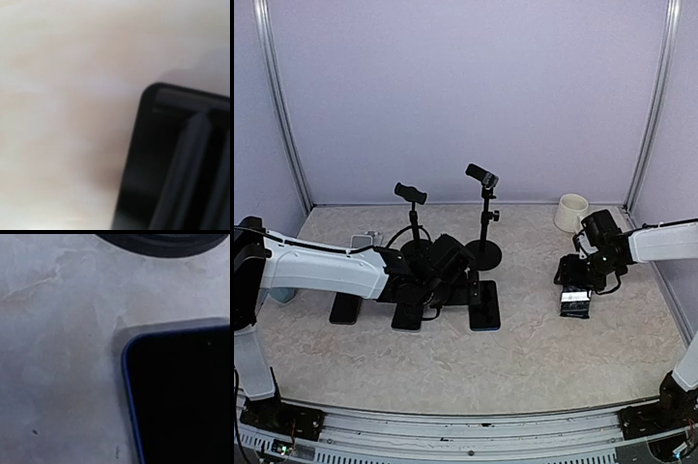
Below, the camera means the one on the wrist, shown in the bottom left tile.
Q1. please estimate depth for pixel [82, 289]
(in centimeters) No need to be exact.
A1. 20 centimeters

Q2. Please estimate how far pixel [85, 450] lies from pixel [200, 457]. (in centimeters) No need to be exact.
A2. 5 centimeters

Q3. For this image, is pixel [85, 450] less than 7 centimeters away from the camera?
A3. no

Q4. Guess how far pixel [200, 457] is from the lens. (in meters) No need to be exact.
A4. 0.18 meters

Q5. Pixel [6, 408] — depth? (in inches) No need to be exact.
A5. 7 inches

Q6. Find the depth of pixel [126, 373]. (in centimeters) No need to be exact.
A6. 18 centimeters

